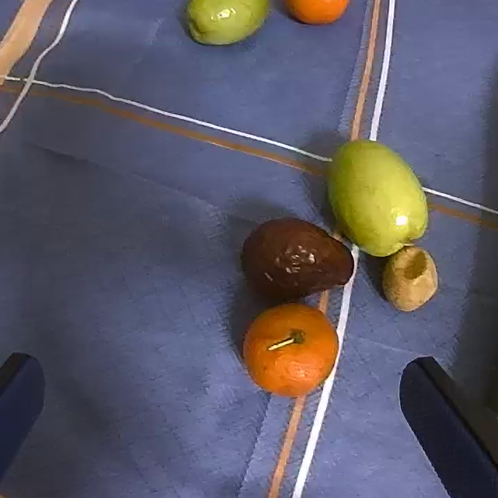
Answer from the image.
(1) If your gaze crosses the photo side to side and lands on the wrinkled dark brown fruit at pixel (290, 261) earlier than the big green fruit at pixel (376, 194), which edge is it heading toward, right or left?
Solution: right
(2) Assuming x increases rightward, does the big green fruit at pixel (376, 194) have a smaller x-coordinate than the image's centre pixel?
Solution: no
